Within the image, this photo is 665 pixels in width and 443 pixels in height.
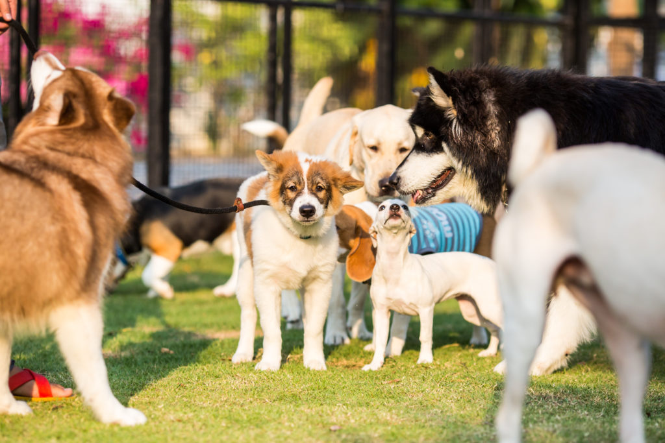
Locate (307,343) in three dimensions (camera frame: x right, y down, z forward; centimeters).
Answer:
(-17, 82, 999)

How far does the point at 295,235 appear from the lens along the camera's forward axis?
32.1 feet

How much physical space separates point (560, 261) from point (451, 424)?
2.49 metres

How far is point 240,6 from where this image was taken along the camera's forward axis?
1934 centimetres

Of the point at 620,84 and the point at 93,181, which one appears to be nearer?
the point at 93,181

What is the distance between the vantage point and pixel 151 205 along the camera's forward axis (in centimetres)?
1778

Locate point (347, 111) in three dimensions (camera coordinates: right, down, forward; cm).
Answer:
(15, -109, 1475)

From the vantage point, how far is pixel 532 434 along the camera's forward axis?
6.54m

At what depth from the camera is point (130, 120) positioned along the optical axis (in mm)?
7203

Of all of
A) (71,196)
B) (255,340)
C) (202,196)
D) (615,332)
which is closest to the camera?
(615,332)

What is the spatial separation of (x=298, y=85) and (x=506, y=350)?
51.5 ft

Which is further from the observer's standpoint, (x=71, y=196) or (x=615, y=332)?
(x=71, y=196)

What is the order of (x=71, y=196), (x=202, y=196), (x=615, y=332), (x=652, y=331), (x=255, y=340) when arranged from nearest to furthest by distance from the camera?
(x=652, y=331) < (x=615, y=332) < (x=71, y=196) < (x=255, y=340) < (x=202, y=196)

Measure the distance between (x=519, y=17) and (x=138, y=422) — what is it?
16.4 m

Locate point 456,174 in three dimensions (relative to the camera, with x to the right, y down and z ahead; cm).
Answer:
(78, -30, 937)

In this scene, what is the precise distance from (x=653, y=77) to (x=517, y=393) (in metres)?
18.9

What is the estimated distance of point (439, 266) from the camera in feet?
33.8

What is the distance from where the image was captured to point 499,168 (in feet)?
28.9

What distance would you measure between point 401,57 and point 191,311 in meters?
7.78

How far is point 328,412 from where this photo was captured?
7.32 m

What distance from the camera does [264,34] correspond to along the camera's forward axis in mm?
19656

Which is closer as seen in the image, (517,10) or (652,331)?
(652,331)

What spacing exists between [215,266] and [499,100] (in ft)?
45.5
